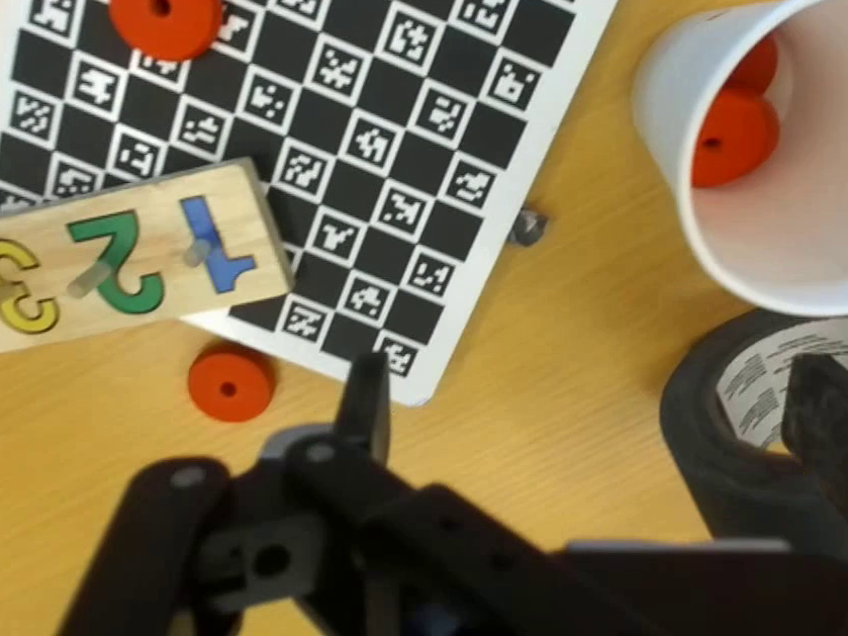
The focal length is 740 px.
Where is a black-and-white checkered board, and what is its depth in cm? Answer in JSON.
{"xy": [387, 76], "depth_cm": 26.4}
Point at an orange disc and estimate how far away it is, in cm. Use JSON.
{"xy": [167, 7], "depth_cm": 25.4}
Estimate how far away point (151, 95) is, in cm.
27.0
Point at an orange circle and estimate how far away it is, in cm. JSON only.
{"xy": [229, 374], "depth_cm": 31.8}
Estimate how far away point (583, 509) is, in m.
0.364
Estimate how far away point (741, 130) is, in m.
0.269
